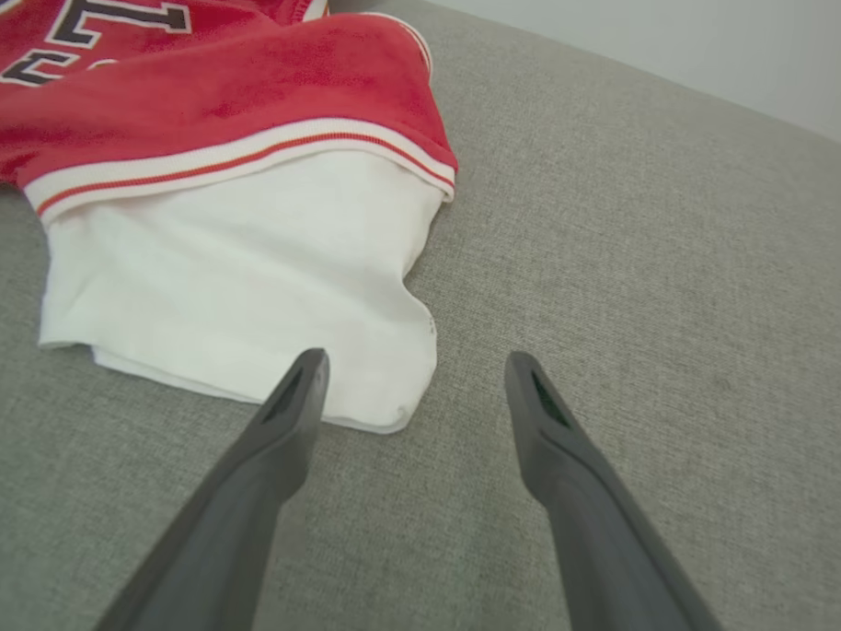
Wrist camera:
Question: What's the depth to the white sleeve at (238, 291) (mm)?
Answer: In this image, the depth of the white sleeve at (238, 291) is roughly 155 mm.

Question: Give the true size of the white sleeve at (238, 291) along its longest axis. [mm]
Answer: Physically, the white sleeve at (238, 291) is about 120 mm in length.

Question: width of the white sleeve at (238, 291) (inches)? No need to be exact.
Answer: In reality, the white sleeve at (238, 291) is 3 in wide.

